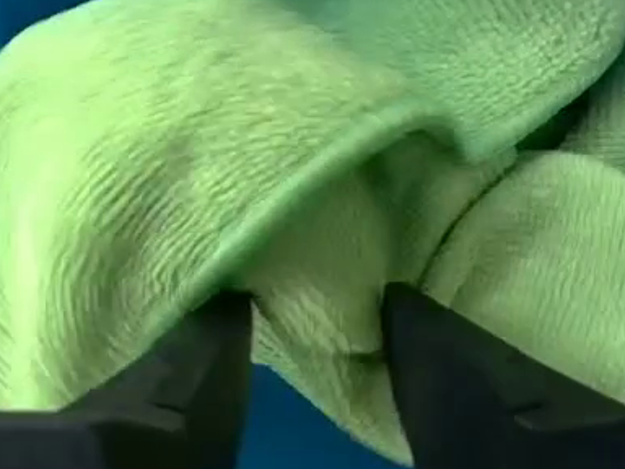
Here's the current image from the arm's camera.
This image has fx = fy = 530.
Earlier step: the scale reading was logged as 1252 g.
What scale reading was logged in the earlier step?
The scale reading logged was 1252 g.

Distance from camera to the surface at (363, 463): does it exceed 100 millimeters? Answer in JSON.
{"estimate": true}

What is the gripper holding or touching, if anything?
a green cloth

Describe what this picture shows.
Two dark gripper fingers are at a crumpled, ribbed green cloth, with a blue surface behind it.

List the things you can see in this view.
green cloth, dark gripper fingers, blue background

